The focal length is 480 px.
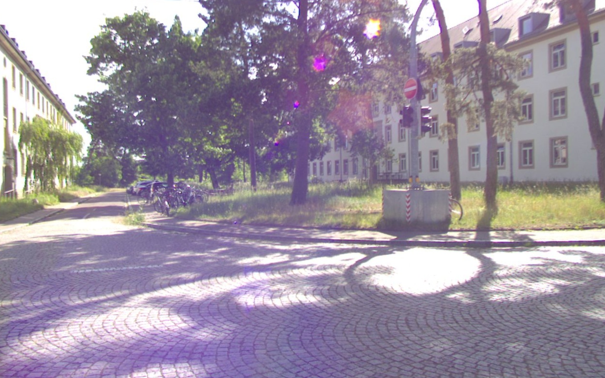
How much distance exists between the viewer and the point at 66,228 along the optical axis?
1591 centimetres

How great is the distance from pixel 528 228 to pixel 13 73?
4007cm

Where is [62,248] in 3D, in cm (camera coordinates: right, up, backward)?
(-548, -133, -1045)

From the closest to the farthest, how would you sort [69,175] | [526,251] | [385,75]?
1. [526,251]
2. [385,75]
3. [69,175]

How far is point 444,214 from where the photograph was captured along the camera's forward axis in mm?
14106

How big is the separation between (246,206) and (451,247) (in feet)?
33.8

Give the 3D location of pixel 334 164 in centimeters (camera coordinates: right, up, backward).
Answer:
(467, 366, -7458)

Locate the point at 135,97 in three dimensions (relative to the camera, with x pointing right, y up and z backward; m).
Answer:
(-10.20, 5.42, -28.22)

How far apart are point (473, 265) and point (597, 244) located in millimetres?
5100

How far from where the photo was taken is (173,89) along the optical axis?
93.6ft

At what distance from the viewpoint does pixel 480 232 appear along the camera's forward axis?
13072 mm

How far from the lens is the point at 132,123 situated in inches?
1177

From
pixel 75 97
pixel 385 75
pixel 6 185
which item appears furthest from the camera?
pixel 6 185

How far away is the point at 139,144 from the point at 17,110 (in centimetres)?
1564

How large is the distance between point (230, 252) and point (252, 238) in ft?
10.3

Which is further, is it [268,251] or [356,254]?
[268,251]

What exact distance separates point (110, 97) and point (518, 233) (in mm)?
26222

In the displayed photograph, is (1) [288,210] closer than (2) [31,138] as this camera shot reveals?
Yes

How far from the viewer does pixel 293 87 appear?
1677cm

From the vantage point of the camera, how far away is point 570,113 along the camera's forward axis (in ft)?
121

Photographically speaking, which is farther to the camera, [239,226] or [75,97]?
[75,97]

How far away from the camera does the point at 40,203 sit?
3149 centimetres

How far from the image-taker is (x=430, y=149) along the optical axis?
52.2m
